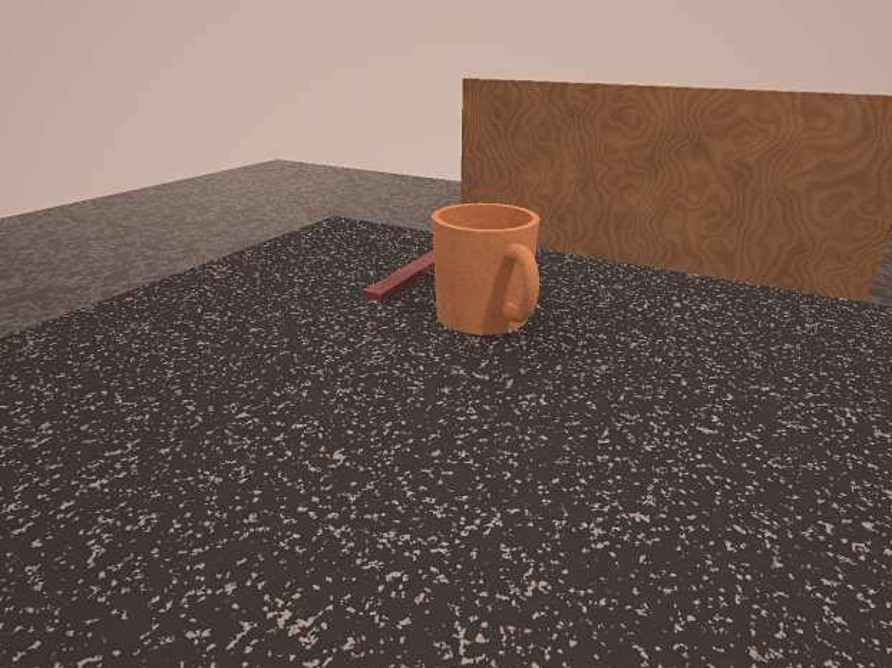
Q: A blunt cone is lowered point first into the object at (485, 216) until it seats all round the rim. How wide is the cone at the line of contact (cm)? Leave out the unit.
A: 6.2
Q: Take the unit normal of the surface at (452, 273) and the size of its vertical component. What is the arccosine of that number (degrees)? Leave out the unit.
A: 88
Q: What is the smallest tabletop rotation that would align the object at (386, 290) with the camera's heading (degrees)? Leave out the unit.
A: 27
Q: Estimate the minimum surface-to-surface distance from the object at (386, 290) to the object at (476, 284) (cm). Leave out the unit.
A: 4.3
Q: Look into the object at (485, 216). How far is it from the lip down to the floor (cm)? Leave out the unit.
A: 6.5
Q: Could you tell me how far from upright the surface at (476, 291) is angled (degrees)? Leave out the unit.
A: 2
